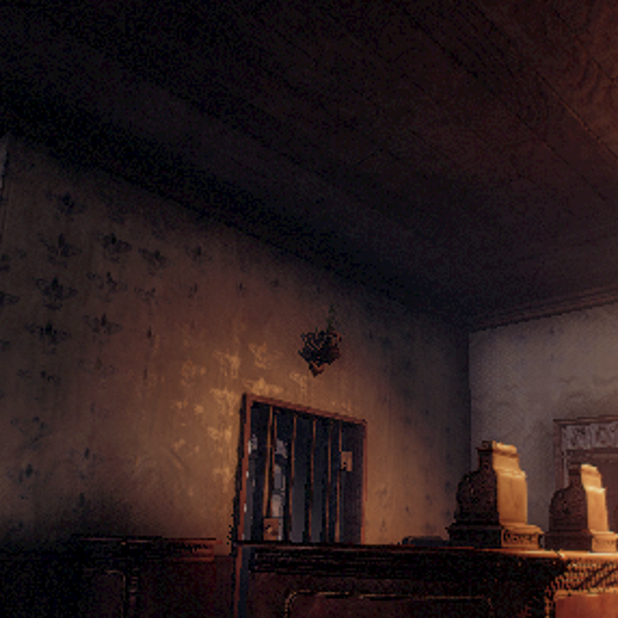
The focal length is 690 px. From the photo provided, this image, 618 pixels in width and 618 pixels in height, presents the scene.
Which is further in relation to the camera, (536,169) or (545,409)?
(545,409)

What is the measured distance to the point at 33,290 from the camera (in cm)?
498

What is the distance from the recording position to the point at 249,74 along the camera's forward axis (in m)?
4.73

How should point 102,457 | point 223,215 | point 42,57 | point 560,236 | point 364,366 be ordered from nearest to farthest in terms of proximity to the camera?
point 42,57 < point 102,457 < point 223,215 < point 560,236 < point 364,366

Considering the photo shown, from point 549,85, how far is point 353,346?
3.45 meters

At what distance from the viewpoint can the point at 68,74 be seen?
15.9 feet

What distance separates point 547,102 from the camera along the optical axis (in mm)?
4807

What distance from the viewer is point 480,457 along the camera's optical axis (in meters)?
3.89

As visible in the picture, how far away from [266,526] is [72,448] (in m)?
1.89

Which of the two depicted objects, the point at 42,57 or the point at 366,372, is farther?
the point at 366,372

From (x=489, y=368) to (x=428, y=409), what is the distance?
1153 mm

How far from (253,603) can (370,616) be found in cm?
65

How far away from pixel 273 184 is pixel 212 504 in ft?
9.03

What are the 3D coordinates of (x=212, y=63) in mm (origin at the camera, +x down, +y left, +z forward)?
(-1543, 602, 4653)

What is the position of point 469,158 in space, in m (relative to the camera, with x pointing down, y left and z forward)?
(-1.15, -1.28, 5.51)

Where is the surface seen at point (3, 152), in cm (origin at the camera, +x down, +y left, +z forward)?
(-108, 215, 514)

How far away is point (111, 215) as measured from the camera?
18.3 feet

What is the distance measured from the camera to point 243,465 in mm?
5856

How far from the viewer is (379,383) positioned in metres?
7.50

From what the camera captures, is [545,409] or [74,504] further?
[545,409]

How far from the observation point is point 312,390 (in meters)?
6.74

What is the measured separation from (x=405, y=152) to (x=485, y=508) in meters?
2.89

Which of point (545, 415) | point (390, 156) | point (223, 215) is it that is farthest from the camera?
point (545, 415)
